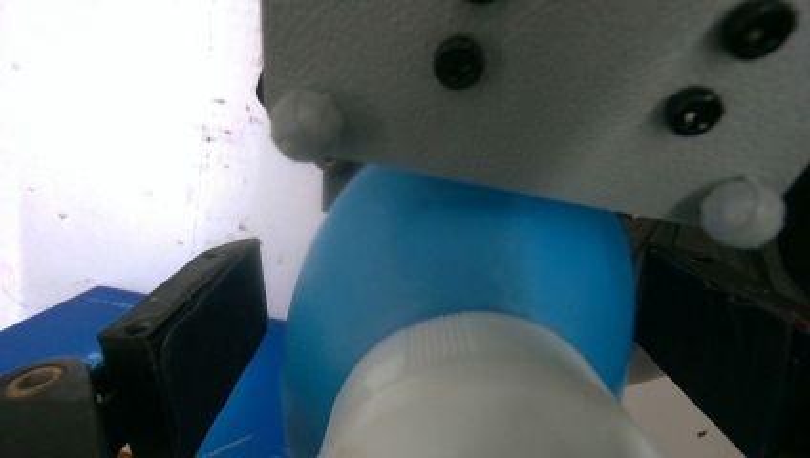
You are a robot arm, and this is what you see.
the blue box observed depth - 25.1 centimetres
